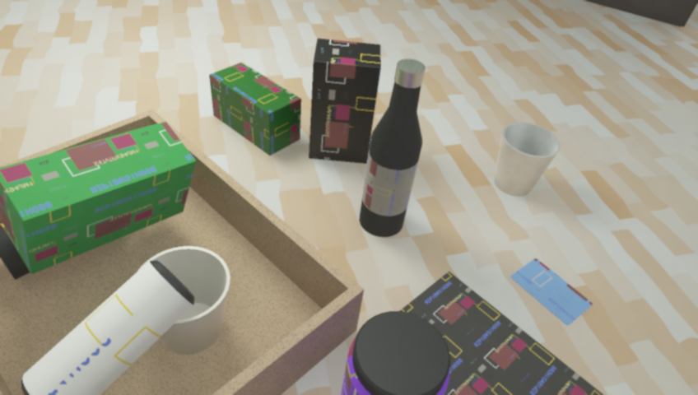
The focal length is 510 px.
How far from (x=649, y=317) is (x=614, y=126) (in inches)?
16.55

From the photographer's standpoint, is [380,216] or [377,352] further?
[380,216]

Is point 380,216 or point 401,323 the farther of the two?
point 380,216

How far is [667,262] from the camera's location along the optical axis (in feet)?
2.21

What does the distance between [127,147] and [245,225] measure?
0.16 metres

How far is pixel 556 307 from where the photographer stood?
1.976ft

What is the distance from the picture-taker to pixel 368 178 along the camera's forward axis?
614mm

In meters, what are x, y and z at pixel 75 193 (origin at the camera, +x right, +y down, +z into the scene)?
(-0.253, -0.003, 0.468)

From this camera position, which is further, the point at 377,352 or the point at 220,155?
the point at 220,155

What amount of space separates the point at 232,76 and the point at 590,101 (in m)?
0.66

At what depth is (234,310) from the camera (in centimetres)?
55.6

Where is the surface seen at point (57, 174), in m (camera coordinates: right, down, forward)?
(-0.272, -0.022, 0.473)

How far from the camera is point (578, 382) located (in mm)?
510

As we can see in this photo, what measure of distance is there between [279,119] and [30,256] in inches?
14.23

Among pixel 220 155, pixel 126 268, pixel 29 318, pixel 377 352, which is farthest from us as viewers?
pixel 220 155

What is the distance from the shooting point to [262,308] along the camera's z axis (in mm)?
562

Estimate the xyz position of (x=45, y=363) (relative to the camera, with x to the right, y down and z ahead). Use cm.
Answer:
(-23.3, 12.8, 39.0)

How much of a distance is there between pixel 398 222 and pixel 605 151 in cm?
42.9

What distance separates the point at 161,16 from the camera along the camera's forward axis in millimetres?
1056

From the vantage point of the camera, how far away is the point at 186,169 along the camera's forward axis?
0.54 m

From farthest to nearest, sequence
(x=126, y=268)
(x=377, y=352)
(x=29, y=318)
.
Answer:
(x=126, y=268)
(x=29, y=318)
(x=377, y=352)

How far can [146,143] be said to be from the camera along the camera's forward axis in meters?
0.53

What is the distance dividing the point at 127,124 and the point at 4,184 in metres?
0.23
